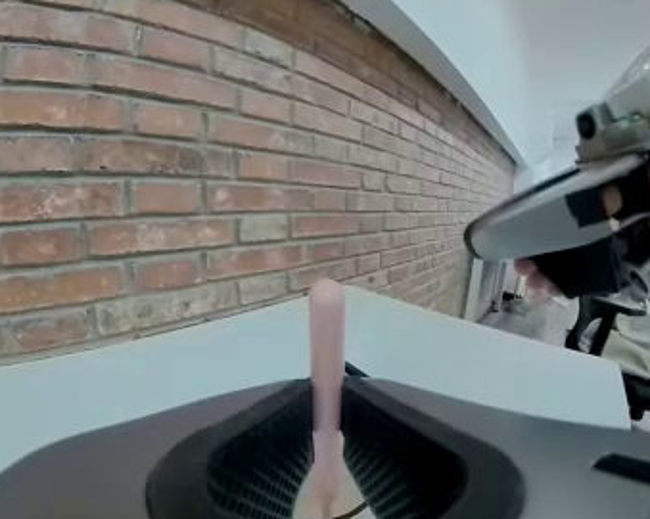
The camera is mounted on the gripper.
<question>Camera distance of point column 177, row 338 in millimeters?</question>
<answer>approximately 416 mm</answer>
<question>Any idea how far point column 453, row 225 is from point column 177, row 338 in millimeters?</question>
<answer>approximately 1257 mm</answer>
<question>Is the camera more than 700 mm away from point column 267, row 92?</question>
<answer>no</answer>
<question>How far is it from point column 407, row 481 over to point column 267, row 92 in millimeters?</question>
<answer>approximately 565 mm</answer>
<question>What's the straight distance from point column 547, row 108 over to point column 221, row 470 in millimeters?</question>
<answer>approximately 3509 mm</answer>
